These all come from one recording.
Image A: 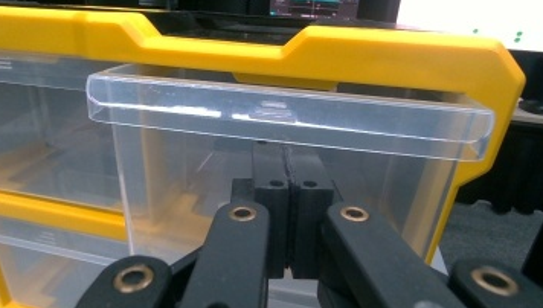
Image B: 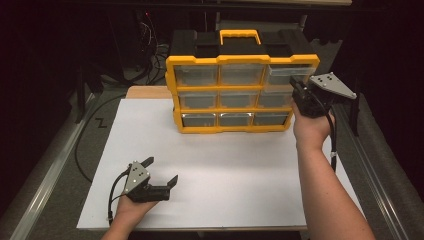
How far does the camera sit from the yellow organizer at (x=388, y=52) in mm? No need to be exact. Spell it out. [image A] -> One hundred eight millimetres
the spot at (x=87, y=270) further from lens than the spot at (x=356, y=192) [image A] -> Yep
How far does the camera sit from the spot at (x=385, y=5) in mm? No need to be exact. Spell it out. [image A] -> One thousand three hundred five millimetres
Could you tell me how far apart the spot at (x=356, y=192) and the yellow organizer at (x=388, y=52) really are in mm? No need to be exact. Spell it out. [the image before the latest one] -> Fifty millimetres
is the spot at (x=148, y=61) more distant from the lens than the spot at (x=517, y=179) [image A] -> Nope
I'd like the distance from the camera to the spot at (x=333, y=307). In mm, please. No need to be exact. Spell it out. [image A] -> Seventy-five millimetres
